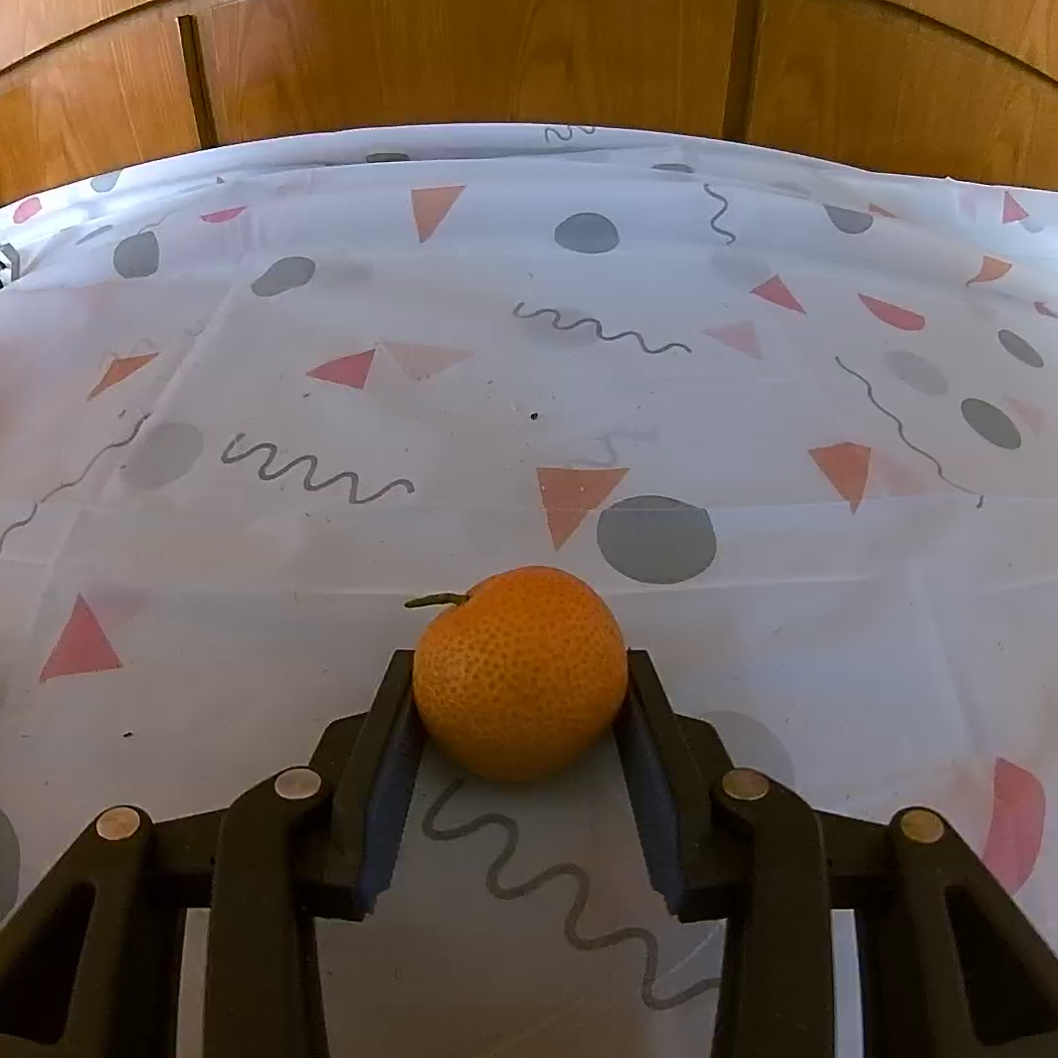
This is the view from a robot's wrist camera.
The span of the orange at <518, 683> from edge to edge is 36 millimetres.
